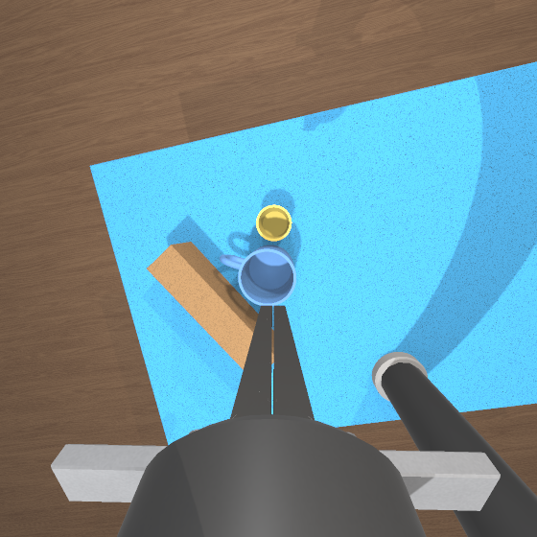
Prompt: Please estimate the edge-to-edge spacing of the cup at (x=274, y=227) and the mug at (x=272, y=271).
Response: 1 cm

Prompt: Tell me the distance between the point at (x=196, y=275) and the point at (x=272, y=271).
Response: 14 cm

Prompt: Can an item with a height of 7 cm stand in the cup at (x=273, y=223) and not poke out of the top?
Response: nope

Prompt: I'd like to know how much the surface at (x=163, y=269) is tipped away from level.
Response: 0°

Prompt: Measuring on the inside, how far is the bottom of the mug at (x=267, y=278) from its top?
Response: 9 cm

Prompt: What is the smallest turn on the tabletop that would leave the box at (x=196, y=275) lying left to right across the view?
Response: 48°

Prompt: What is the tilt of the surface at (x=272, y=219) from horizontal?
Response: 1°

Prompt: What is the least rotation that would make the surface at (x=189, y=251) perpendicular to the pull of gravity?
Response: 90°

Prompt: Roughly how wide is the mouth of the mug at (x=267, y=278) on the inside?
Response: 7 cm

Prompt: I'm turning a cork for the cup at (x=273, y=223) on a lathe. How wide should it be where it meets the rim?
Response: 5 cm

